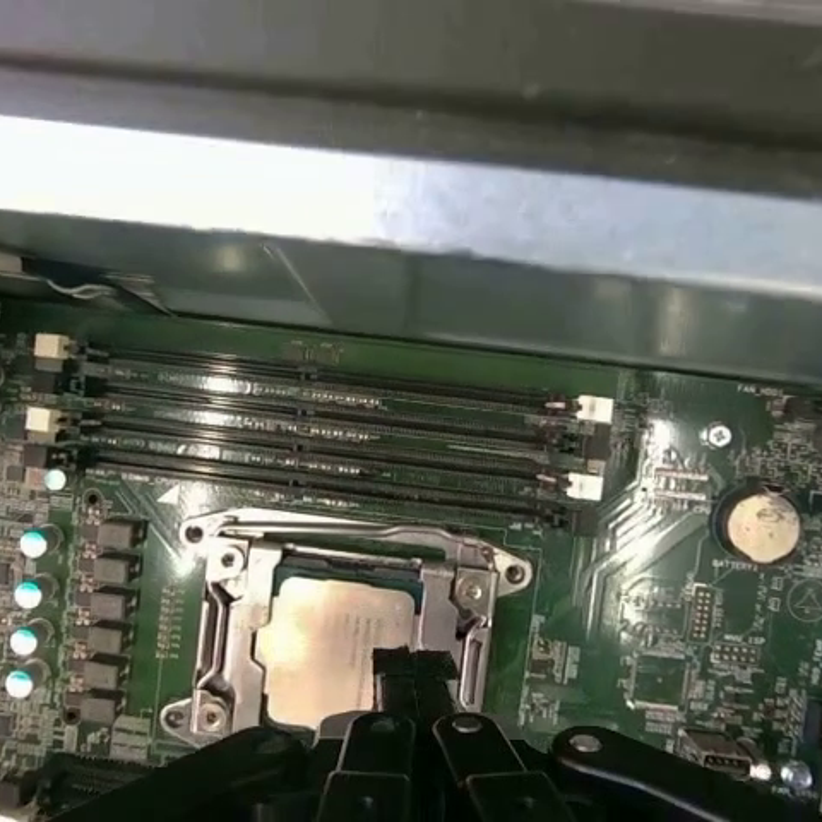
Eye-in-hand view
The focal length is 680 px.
1. Checking: how far is the cpu from my camera right now? Measure in mm. A rough figure will do.
around 194 millimeters
2. Quick check: the coin battery wider than 9 millimeters? Reply YES or NO.
YES
3. Please report the distance between the lens and the coin battery. Measure in mm. A rough figure will do.
around 190 millimeters
